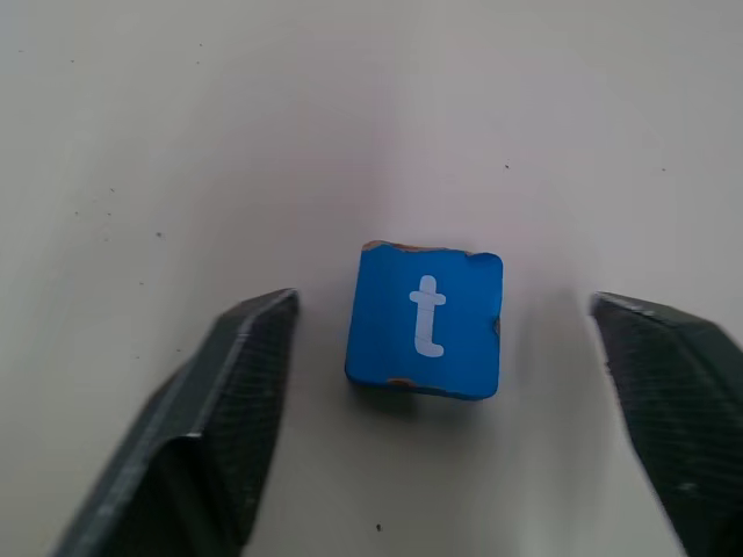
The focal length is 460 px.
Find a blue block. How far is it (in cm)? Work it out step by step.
Location: (424, 335)
Edge pixels: (353, 312), (499, 328)
Size in the image = sqrt((499 - 353)**2 + (328 - 312)**2) = 147 px
Actual size ~ 3.1 cm
Distance = focal length * actual size / size in the image = 460 * 3.1 / 147 = 9.7 cm
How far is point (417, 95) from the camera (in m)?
0.132
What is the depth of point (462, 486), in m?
0.095
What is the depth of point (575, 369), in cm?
10.4
